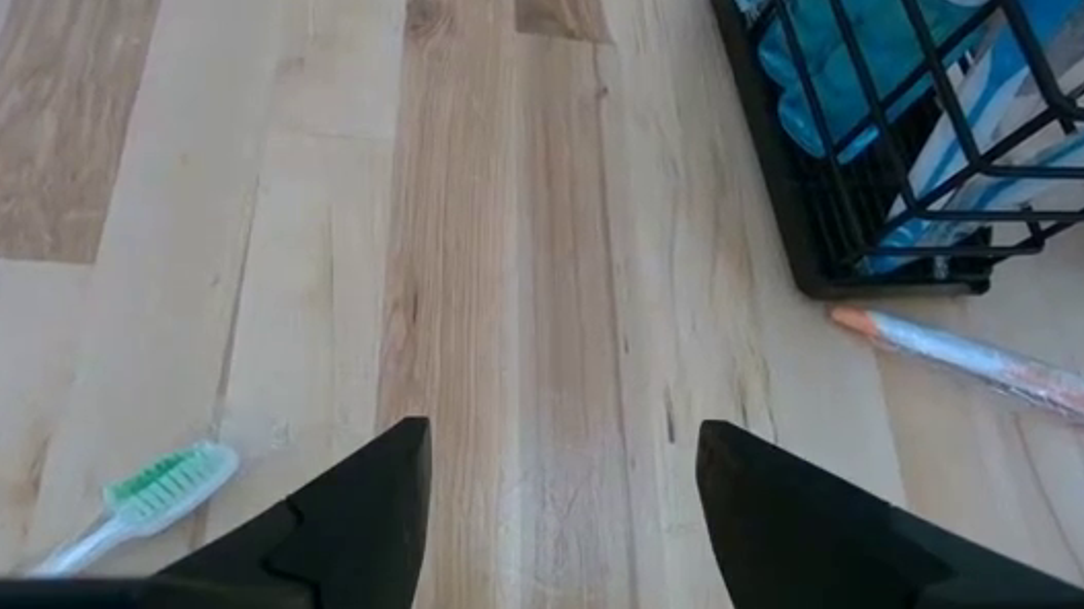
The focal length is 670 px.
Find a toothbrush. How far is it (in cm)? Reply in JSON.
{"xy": [153, 496], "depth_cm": 17.1}
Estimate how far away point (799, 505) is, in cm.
7.4
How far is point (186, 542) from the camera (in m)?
0.178
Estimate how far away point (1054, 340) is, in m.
0.256
